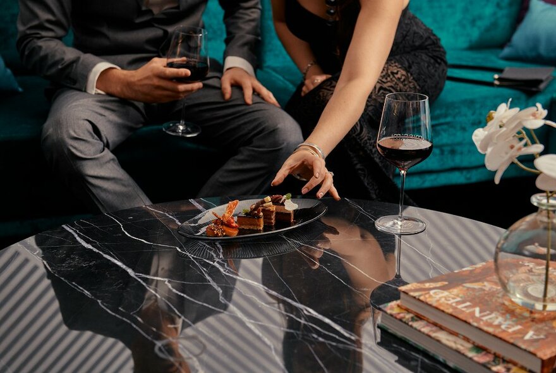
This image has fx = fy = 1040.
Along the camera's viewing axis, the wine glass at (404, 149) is 1.6m out.
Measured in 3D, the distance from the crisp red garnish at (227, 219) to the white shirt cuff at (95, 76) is 0.7m.
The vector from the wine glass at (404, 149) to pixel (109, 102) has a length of 0.8m.
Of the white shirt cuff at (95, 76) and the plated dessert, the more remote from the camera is the white shirt cuff.
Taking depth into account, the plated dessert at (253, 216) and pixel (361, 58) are 0.5m apart.
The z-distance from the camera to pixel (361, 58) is 2.0m.
